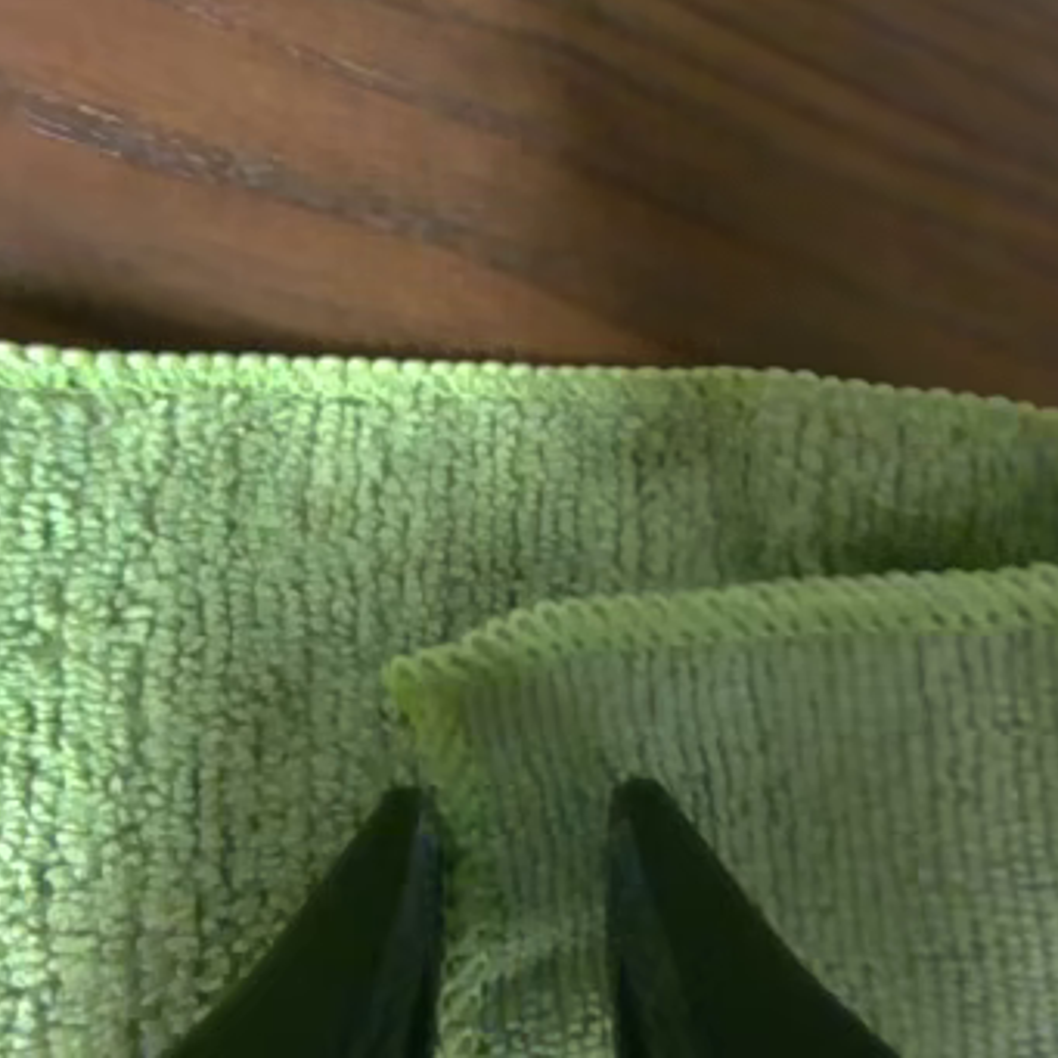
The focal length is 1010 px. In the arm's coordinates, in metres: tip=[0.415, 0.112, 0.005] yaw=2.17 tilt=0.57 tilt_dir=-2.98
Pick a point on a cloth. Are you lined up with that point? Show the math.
Cloth: at (20, 622)
Where the gripper would land: (509, 865)
Offset right in the image: about -0.044 m
Offset up in the image: about 0.023 m
Image right, in the arm's axes = (cos(yaw), sin(yaw)) = (cos(2.17), sin(2.17)) = (-0.564, 0.826)
Image up, in the arm's axes = (-sin(yaw), cos(yaw)) = (-0.826, -0.564)
Move = offset right * image right + offset up * image up = -0.044 * (-0.564, 0.826) + 0.023 * (-0.826, -0.564) = (0.006, -0.049) m
Target = tip + move = (0.415, 0.112) + (0.006, -0.049) = (0.421, 0.063) m
Distance to move = sqrt(0.006^2 + (-0.049)^2) = 0.049 m
Lined up (within 0.02 m)? 0.049 >= 0.02, so no
